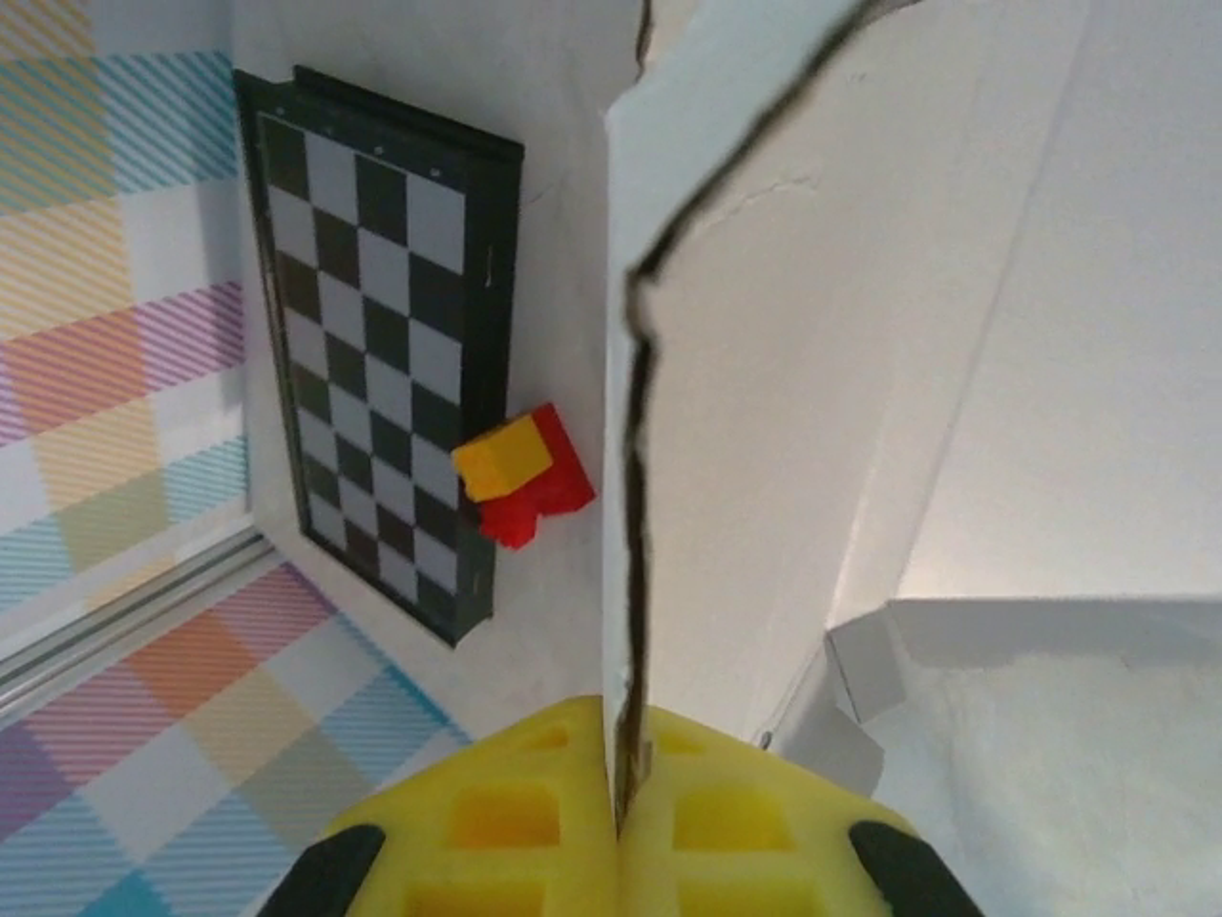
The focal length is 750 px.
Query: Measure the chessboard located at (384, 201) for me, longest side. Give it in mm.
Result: 363 millimeters
